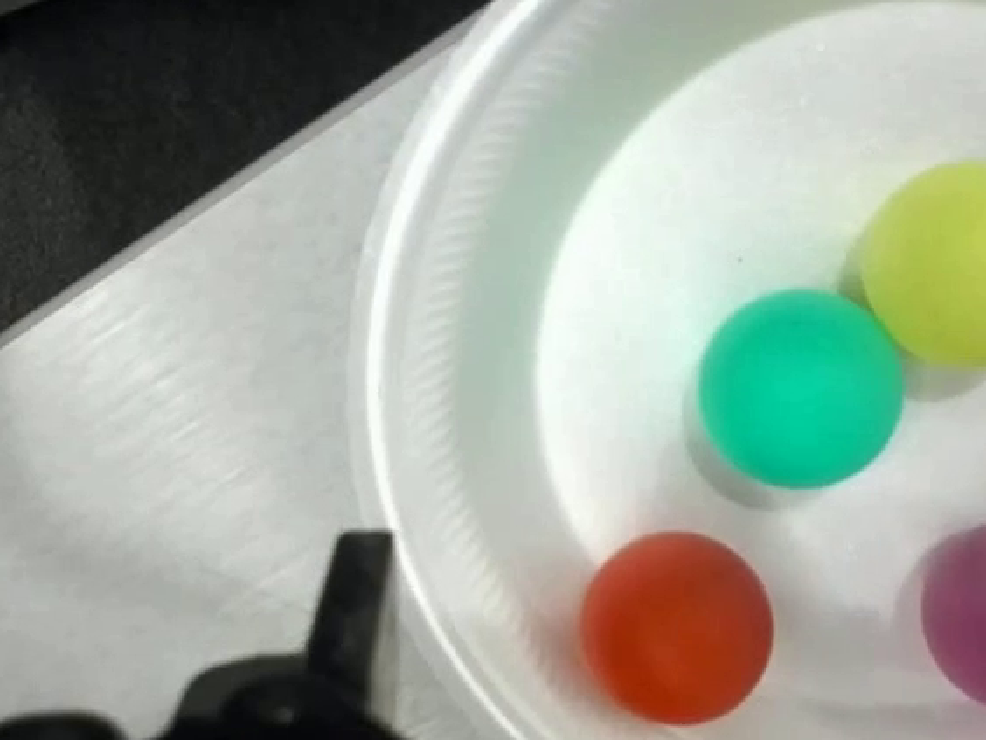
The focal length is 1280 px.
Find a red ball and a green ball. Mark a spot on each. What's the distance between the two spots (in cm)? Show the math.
Red ball: at (672, 600), depth ~ 25.7 cm
Green ball: at (798, 364), depth ~ 24.5 cm
Gap in the image plane ~ 5.2 cm
Depth gap = 25.7 - 24.5 = 1.2 cm
Distance = sqrt(gap in the image plane**2 + depth gap**2) = sqrt(5.2**2 + 1.2**2) = 5.3 cm
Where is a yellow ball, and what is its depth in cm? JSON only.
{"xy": [967, 251], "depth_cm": 23.7}
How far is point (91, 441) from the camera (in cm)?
28.7
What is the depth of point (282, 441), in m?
0.285
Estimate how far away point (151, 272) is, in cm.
27.5
